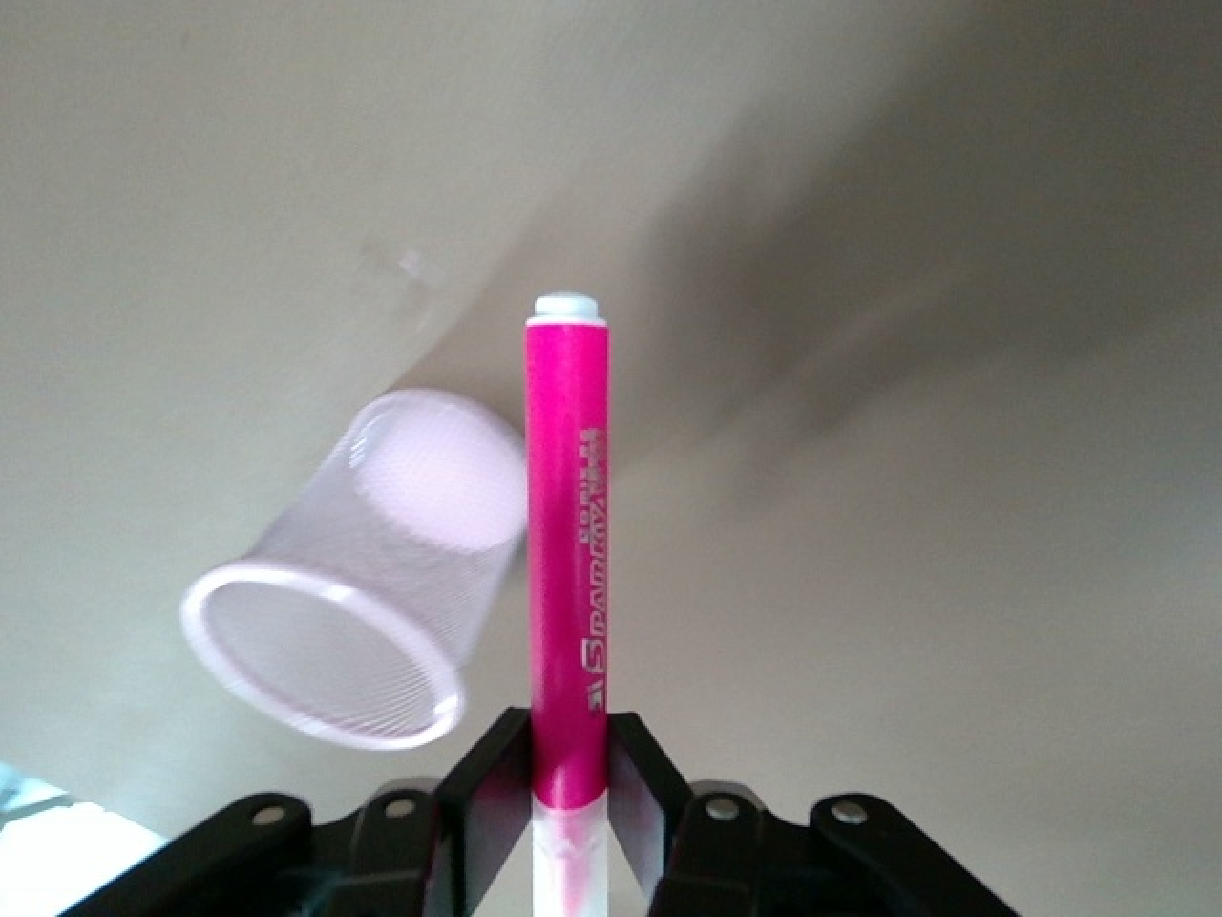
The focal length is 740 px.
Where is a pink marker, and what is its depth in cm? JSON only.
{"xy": [566, 333], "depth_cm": 12.4}
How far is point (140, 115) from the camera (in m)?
0.230
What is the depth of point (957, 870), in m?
0.100
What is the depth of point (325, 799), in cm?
54.6
